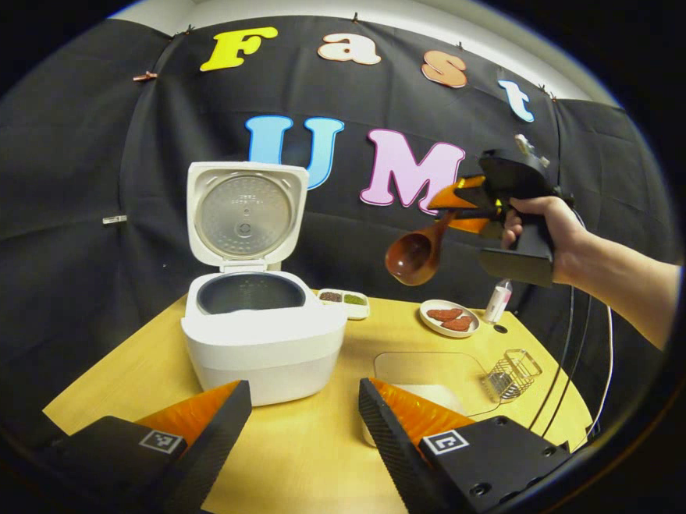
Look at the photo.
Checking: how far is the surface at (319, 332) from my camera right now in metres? Roughly 0.308 metres
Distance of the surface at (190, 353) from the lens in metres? Roughly 0.256 metres
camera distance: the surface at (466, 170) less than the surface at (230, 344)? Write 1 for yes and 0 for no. 0
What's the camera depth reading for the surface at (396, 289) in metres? Roughly 0.911 metres
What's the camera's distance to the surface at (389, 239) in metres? Roughly 0.863 metres
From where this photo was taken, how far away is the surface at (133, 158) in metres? Roughly 0.625 metres
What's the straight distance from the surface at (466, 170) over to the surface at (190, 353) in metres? Roughly 0.995 metres
